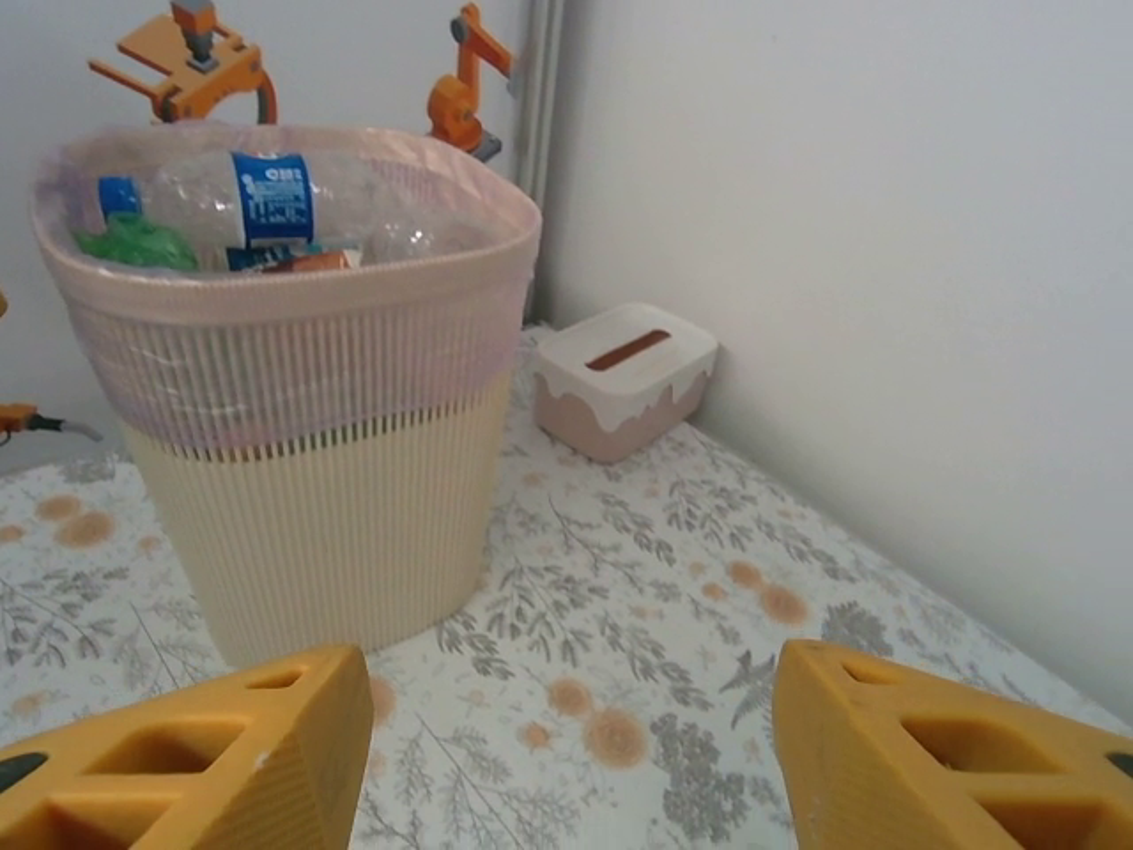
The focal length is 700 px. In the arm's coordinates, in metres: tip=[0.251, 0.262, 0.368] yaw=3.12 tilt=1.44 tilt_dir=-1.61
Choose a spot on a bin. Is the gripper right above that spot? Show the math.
Bin: at (301, 463)
Going straight down, the gripper lands: below the picture
Offset right in the picture: about -0.120 m
Offset up in the picture: about 0.226 m
Picture right, in the arm's axes = (cos(yaw), sin(yaw)) = (cos(3.12), sin(3.12)) = (-1.000, 0.022)
Picture up, in the arm's axes = (-sin(yaw), cos(yaw)) = (-0.022, -1.000)
Move = offset right * picture right + offset up * picture up = -0.120 * (-1.000, 0.022) + 0.226 * (-0.022, -1.000) = (0.115, -0.229) m
New position = tip + move = (0.251, 0.262) + (0.115, -0.229) = (0.366, 0.033) m
Distance to move = sqrt(0.115^2 + (-0.229)^2) = 0.256 m
Lined up (within 0.02 m)? 0.256 >= 0.02, so no
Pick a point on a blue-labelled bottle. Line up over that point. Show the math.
Blue-labelled bottle: at (248, 192)
Going straight down, the gripper lands: below the picture
Offset right in the picture: about -0.187 m
Offset up in the picture: about 0.364 m
Picture right, in the arm's axes = (cos(yaw), sin(yaw)) = (cos(3.12), sin(3.12)) = (-1.000, 0.022)
Picture up, in the arm's axes = (-sin(yaw), cos(yaw)) = (-0.022, -1.000)
Move = offset right * picture right + offset up * picture up = -0.187 * (-1.000, 0.022) + 0.364 * (-0.022, -1.000) = (0.179, -0.368) m
New position = tip + move = (0.251, 0.262) + (0.179, -0.368) = (0.430, -0.106) m
Distance to move = sqrt(0.179^2 + (-0.368)^2) = 0.409 m
Already lined up (within 0.02 m)? 0.409 >= 0.02, so no
